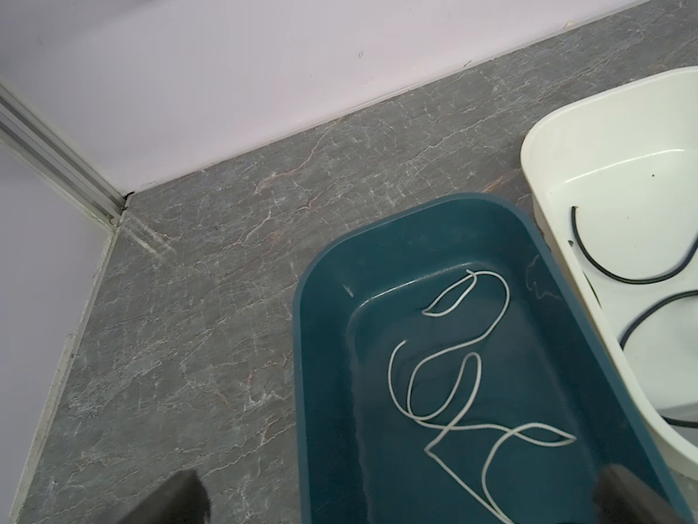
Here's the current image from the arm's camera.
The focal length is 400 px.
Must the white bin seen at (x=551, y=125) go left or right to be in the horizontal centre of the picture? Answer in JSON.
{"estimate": "left"}

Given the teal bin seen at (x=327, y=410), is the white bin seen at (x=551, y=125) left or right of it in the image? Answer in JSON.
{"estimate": "right"}

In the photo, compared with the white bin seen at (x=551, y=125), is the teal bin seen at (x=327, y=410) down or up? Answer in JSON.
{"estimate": "down"}

